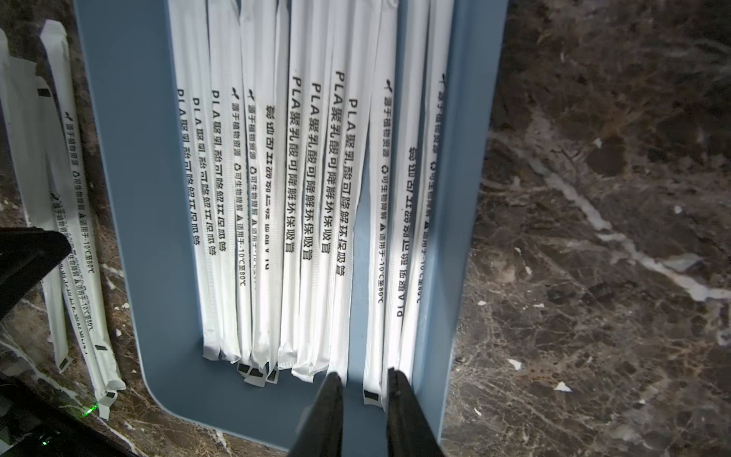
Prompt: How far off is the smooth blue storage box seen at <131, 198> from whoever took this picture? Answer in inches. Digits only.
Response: 6

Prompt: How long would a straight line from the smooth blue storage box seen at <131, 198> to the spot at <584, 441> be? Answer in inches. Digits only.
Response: 12

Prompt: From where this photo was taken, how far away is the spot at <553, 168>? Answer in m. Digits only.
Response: 0.13

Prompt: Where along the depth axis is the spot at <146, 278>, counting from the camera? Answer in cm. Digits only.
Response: 15

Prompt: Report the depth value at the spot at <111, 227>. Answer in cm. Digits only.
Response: 20

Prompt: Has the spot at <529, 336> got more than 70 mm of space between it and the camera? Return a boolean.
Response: true

